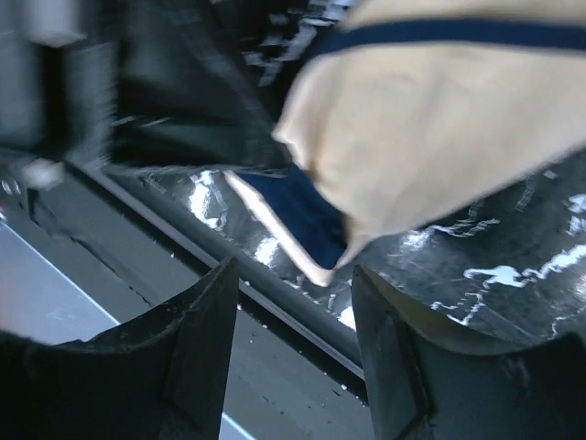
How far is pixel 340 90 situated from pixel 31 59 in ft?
0.335

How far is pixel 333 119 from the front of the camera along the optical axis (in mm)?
151

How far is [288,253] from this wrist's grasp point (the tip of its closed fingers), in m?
0.057

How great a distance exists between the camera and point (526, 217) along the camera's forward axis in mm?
140

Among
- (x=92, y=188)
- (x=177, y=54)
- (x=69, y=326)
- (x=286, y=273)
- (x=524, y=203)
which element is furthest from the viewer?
(x=69, y=326)

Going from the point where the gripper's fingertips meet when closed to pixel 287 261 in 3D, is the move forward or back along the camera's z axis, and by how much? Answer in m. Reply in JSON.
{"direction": "forward", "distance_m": 0.060}

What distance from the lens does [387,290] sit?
0.361 ft

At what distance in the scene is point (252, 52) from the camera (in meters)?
0.169

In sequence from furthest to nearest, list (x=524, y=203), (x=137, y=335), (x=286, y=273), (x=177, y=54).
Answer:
(x=286, y=273), (x=524, y=203), (x=177, y=54), (x=137, y=335)

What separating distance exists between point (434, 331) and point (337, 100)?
102mm

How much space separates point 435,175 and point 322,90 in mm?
56

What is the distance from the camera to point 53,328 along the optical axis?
1.394 ft

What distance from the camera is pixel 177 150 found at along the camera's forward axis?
14.7cm

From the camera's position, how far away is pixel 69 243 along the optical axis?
12.61 inches

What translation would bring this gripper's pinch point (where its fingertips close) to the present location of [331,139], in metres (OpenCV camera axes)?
(0.017, -0.056, 0.006)

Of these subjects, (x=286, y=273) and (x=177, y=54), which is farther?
(x=286, y=273)

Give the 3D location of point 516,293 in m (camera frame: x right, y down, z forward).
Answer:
(0.095, 0.030, 0.153)

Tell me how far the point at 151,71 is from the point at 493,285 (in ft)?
0.526

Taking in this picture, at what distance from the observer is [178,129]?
0.457 feet

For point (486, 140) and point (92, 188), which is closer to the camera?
point (486, 140)

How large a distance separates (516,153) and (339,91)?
2.75 inches

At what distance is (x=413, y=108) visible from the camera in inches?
5.32

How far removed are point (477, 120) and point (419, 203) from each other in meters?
0.037

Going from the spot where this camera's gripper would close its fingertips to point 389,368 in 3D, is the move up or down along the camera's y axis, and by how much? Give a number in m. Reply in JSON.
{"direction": "down", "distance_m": 0.017}

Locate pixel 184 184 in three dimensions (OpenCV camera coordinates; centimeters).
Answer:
(-7.1, -2.5, 22.5)

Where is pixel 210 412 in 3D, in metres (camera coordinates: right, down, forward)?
(-0.025, 0.055, 0.103)

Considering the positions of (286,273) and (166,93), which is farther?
(286,273)
